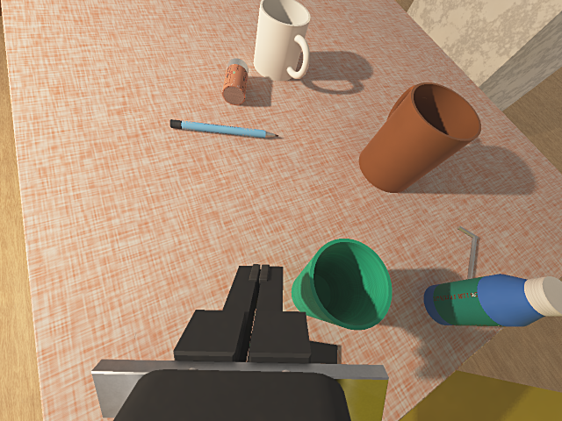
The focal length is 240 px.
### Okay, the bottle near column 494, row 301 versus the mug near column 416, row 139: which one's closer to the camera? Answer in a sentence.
The bottle is the nearer one.

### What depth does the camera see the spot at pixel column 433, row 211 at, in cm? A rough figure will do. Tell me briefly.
35 cm or so.

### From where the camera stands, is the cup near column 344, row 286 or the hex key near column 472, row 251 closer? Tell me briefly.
The cup, I think.

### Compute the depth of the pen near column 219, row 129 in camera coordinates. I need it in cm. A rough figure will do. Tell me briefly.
Roughly 32 cm.

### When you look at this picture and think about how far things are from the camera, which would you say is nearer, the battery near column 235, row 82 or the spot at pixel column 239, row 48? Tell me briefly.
the battery near column 235, row 82

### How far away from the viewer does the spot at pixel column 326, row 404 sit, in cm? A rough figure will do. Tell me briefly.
About 7 cm from the camera.

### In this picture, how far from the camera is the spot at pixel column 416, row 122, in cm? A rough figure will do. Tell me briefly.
Estimated at 26 cm.

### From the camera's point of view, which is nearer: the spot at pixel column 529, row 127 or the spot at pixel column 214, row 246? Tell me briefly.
Should be the spot at pixel column 214, row 246.

